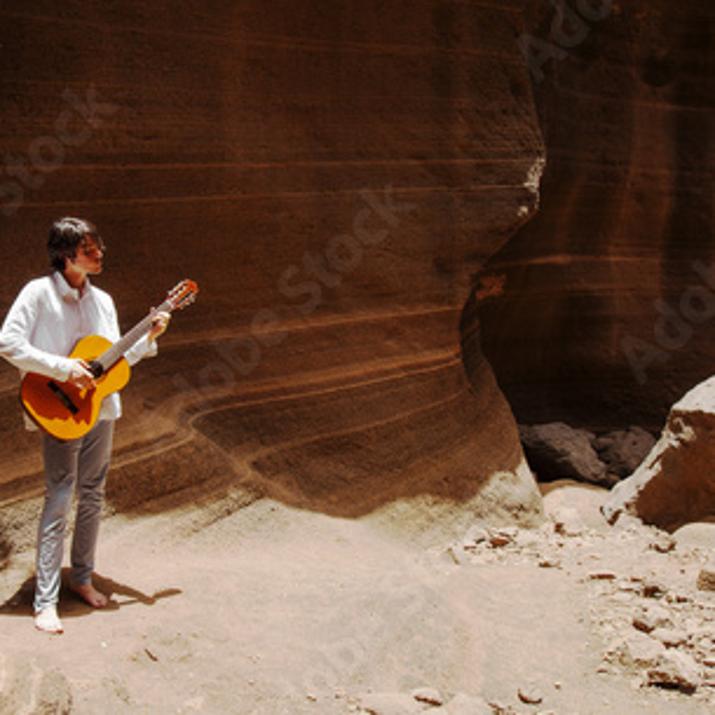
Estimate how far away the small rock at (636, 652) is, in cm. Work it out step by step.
Opposite edges: (611, 643), (659, 658)
Real size ≈ 20.3 cm
Apparent size = √((659 - 611)² + (658 - 643)²) = 50 px
Focal length ≈ 950 px
Distance from the camera = focal length × real size / apparent size = 950 × 20.3 / 50 = 385.7 cm
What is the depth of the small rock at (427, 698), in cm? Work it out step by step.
Opposite edges: (411, 691), (444, 701)
Real size ≈ 12.0 cm
Apparent size = √((444 - 411)² + (701 - 691)²) = 34 px
Distance from the camera = focal length × real size / apparent size = 950 × 12.0 / 34 = 335.3 cm
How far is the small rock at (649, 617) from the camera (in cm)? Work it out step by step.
Opposite edges: (632, 619), (670, 619)
Real size ≈ 16.7 cm
Apparent size = 670 - 632 = 38 px
Distance from the camera = focal length × real size / apparent size = 950 × 16.7 / 38 = 417.5 cm
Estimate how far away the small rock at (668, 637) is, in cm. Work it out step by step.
Opposite edges: (647, 634), (687, 640)
Real size ≈ 16.5 cm
Apparent size = √((687 - 647)² + (640 - 634)²) = 40 px
Distance from the camera = focal length × real size / apparent size = 950 × 16.5 / 40 = 391.9 cm
